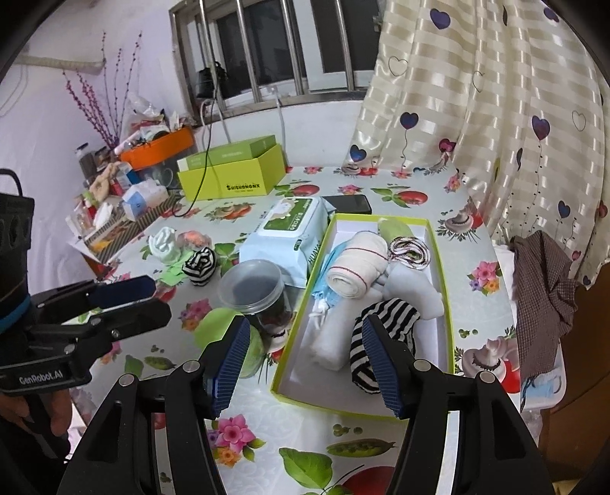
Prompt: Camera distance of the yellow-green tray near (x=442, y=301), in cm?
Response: 20.0 cm

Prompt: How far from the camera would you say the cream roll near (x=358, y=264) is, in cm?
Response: 22.5 cm

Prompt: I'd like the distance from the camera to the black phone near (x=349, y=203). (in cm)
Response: 43.4 cm

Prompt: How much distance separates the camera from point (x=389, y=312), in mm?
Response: 202 mm

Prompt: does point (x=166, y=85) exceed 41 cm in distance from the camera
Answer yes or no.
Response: yes

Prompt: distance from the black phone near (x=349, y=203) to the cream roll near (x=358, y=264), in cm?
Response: 23.9 cm

